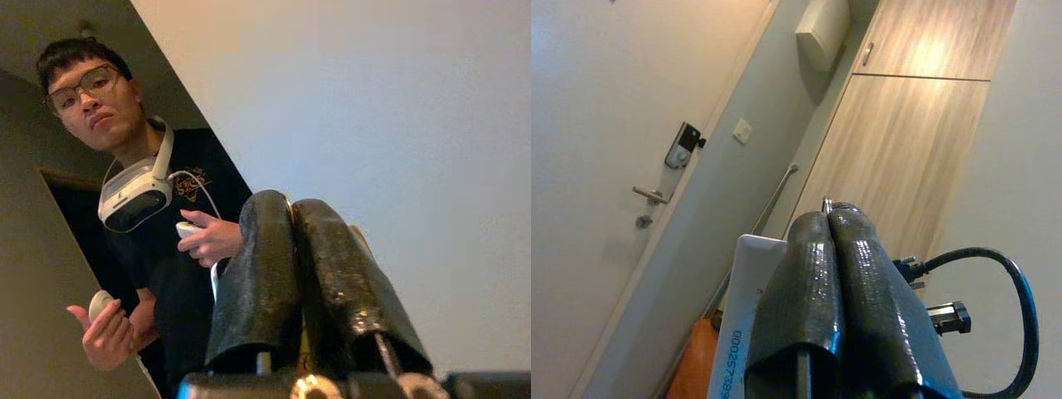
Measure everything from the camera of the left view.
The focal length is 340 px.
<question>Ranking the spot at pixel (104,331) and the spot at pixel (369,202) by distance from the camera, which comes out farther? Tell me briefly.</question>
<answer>I think the spot at pixel (104,331).</answer>
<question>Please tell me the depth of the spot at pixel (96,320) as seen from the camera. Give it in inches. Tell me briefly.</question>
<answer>Close to 24.7 inches.</answer>
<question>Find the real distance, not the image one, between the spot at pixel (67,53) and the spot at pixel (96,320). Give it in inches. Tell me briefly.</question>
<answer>Roughly 21.9 inches.</answer>
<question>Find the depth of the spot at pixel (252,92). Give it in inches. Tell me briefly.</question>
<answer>Somewhere near 20.1 inches.</answer>
